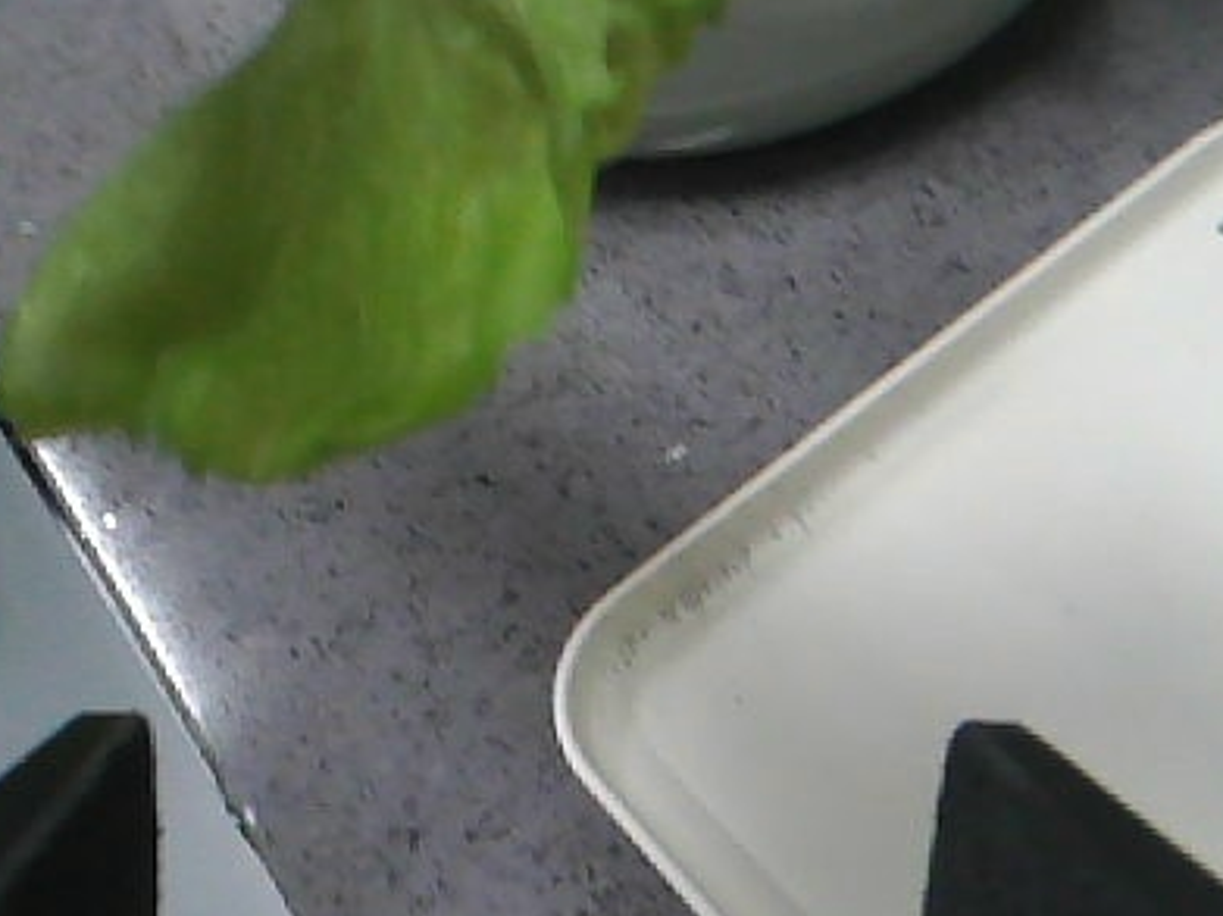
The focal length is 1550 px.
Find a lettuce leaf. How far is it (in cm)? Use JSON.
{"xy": [311, 267], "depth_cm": 16.7}
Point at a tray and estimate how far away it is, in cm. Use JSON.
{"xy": [1199, 511], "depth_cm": 35.5}
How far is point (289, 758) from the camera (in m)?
0.369
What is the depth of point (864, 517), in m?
0.374
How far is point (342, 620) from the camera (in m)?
0.393
